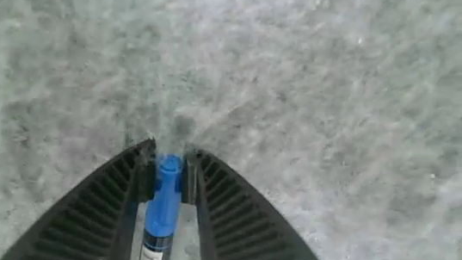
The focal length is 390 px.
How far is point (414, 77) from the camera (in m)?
0.132
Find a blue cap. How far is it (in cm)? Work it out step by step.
Pixel: (163, 211)
Edges: (157, 236), (174, 155)
Span in pixels = √((174 − 157)² + (236 − 155)²) = 83 px
Actual span ≈ 2.7 cm
Depth = focal length × actual span / span in pixels = 390 × 2.7 / 83 = 12.7 cm
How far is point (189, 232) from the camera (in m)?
0.153
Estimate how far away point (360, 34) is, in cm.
12.8
